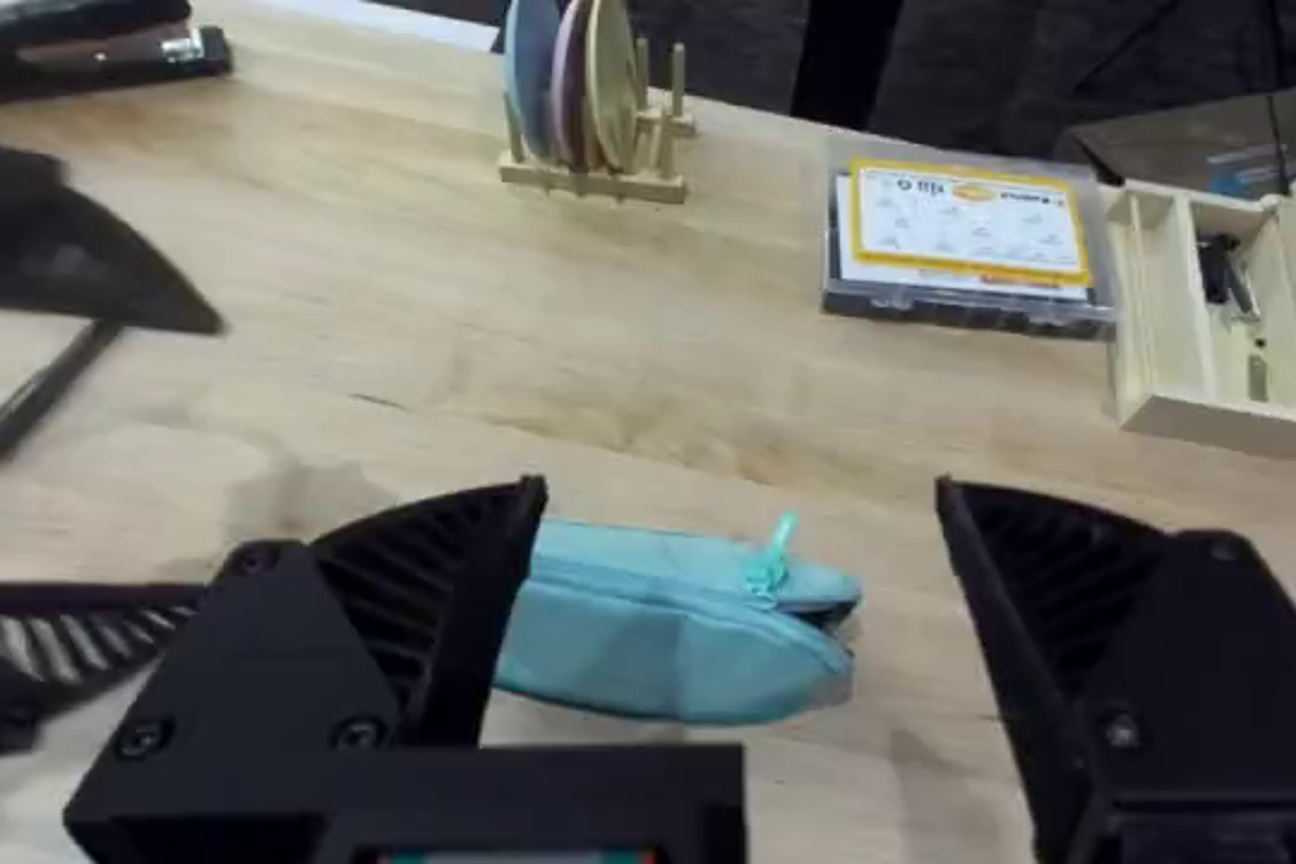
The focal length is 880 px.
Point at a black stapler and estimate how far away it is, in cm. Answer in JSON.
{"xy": [87, 46], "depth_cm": 59.9}
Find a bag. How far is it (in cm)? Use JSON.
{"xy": [654, 627], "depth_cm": 38.2}
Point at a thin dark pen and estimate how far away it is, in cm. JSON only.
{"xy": [49, 390], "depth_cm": 48.9}
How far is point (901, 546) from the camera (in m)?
0.503
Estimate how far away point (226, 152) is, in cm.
60.0
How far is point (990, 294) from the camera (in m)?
0.560
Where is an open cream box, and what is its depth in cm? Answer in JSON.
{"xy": [1275, 298], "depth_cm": 59.3}
